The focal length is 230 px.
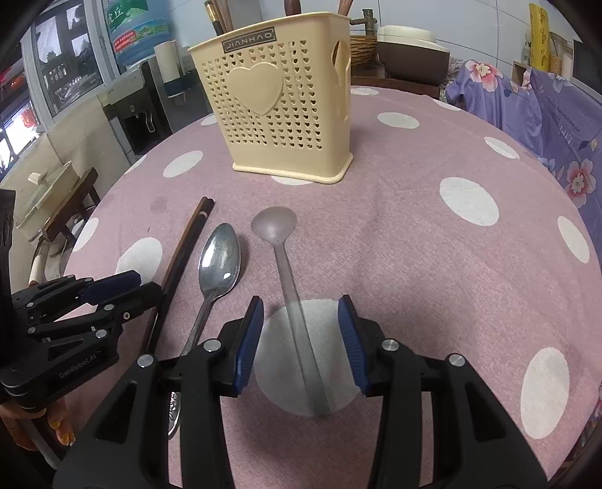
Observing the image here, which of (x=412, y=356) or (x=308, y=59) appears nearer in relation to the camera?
(x=412, y=356)

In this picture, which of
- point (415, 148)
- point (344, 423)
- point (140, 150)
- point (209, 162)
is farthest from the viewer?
point (140, 150)

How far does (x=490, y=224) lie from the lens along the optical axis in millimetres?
158

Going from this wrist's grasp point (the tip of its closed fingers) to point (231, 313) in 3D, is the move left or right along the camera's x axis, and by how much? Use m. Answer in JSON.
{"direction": "left", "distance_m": 0.047}

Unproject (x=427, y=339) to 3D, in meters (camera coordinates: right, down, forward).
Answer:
(0.075, 0.057, 0.114)

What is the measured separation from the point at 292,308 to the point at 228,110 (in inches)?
7.55

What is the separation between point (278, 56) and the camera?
0.431 ft

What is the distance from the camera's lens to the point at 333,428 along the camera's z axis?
92 mm

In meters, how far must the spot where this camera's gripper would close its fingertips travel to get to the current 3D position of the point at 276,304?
0.023

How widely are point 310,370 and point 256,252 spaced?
0.315 feet

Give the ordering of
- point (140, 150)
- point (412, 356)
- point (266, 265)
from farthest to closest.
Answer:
point (140, 150) > point (266, 265) > point (412, 356)

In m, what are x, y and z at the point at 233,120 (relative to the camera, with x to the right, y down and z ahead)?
(-0.068, -0.124, 0.204)

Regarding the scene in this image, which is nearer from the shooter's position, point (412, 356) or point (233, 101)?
point (412, 356)

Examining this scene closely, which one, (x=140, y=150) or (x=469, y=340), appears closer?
(x=469, y=340)

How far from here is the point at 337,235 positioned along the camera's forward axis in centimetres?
17.5

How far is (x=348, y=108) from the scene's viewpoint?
0.193 m

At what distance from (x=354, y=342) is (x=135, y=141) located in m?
1.205

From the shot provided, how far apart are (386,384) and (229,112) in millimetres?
242

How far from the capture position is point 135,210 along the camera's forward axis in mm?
250

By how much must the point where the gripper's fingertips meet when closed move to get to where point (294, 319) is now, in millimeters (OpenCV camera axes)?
(-5, 10, 7)

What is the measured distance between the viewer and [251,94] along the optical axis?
168mm

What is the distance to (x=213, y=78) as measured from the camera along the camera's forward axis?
0.165 meters

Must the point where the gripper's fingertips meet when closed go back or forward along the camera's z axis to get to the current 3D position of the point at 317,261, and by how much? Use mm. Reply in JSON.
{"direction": "forward", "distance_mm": 33}

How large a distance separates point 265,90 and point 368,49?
73.7cm

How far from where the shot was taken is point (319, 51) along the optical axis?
0.120m

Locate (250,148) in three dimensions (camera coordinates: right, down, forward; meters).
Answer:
(-0.054, -0.100, 0.227)

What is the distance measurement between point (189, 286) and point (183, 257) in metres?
0.029
